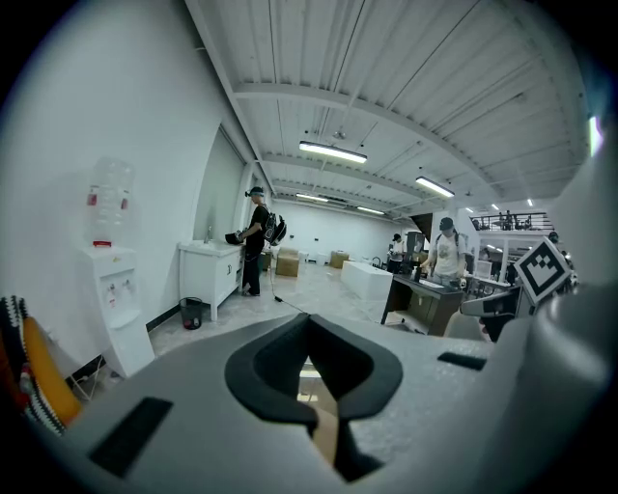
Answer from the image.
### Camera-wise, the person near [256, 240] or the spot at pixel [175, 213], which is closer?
the spot at pixel [175, 213]

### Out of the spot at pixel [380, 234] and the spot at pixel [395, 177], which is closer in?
the spot at pixel [395, 177]

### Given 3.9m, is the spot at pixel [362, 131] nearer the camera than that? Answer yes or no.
yes

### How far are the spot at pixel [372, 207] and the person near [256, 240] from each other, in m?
4.21m

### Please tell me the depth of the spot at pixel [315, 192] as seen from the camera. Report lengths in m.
4.65m

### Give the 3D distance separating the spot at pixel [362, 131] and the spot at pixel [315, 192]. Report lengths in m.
2.76m

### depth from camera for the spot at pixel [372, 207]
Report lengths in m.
4.79m

